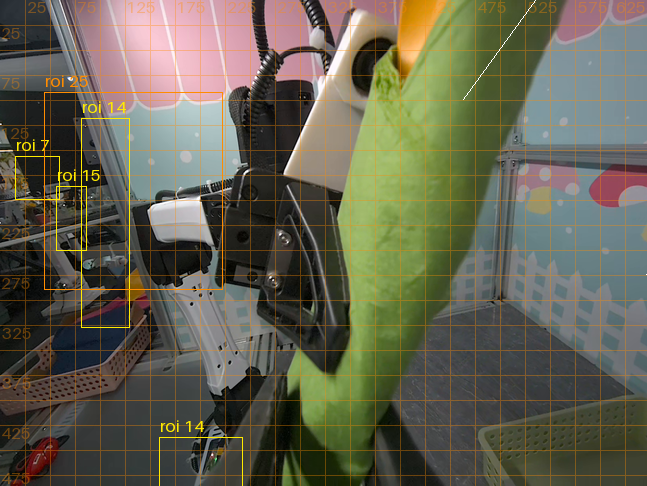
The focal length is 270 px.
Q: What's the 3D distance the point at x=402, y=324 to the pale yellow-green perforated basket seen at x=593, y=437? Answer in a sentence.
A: I get 62.5 cm.
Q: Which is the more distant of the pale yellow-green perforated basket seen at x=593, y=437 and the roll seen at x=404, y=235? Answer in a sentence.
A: I think the pale yellow-green perforated basket.
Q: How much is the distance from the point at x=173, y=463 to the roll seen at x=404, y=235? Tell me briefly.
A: About 67.5 cm, straight-line.
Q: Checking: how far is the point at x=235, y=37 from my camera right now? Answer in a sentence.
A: It's about 60.5 cm away.
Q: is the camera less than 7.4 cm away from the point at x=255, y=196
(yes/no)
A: No
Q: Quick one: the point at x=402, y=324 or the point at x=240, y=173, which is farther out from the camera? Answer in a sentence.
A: It's the point at x=240, y=173.
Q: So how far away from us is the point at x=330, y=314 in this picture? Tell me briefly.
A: Somewhere near 7.6 cm.
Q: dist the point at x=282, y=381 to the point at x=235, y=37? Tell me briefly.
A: approx 73.0 cm
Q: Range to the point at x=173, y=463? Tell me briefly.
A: 52.4 cm from the camera.
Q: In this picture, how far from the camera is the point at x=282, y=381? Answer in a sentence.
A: It's 9.0 cm away.
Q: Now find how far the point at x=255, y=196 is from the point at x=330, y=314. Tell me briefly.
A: roughly 7.9 cm
